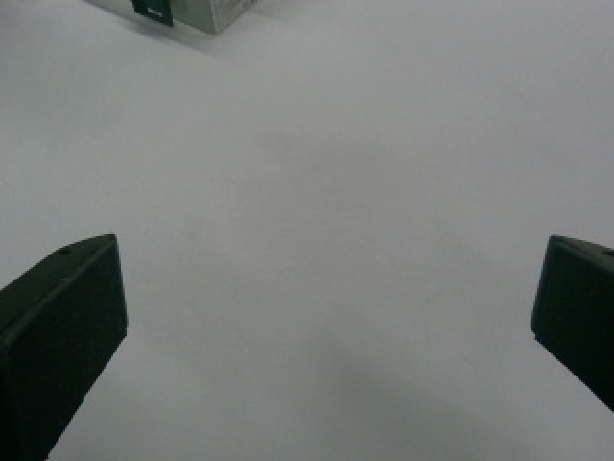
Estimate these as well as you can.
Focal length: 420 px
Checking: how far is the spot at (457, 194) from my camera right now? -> Approx. 7.3 inches.
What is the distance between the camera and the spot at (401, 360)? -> Approx. 6.0 inches.
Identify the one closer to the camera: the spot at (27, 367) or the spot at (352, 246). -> The spot at (27, 367).
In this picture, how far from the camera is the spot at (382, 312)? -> Approx. 6.3 inches.
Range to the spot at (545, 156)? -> Approx. 7.8 inches.
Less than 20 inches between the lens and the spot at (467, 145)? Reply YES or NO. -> YES.
